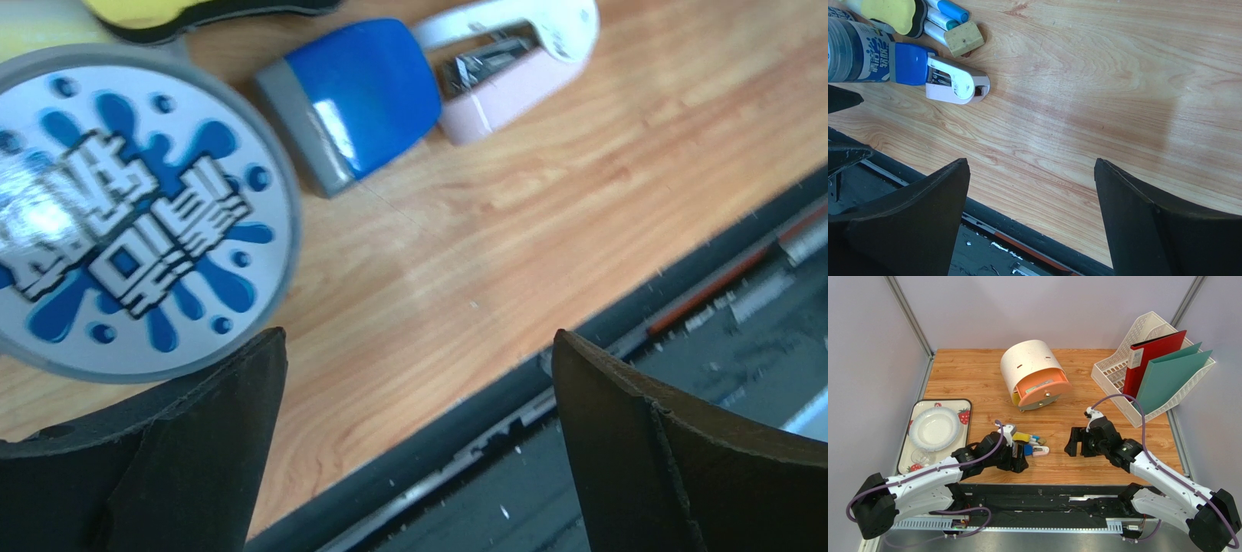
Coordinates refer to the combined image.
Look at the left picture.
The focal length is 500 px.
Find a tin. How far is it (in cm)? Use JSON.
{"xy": [113, 218], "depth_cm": 9.0}
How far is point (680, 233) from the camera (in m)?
0.256
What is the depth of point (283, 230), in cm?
10.4
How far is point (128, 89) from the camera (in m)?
0.087
